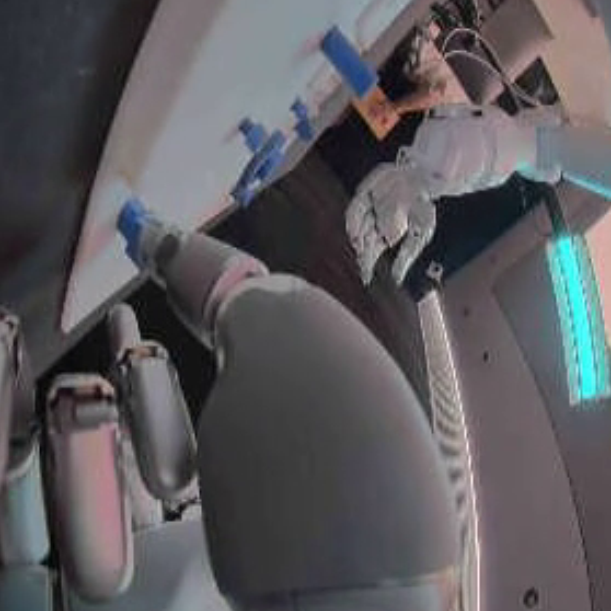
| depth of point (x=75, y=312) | 145 mm |
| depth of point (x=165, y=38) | 71 mm |
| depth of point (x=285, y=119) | 294 mm |
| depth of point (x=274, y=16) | 94 mm |
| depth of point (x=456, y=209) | 2900 mm |
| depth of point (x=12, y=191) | 57 mm |
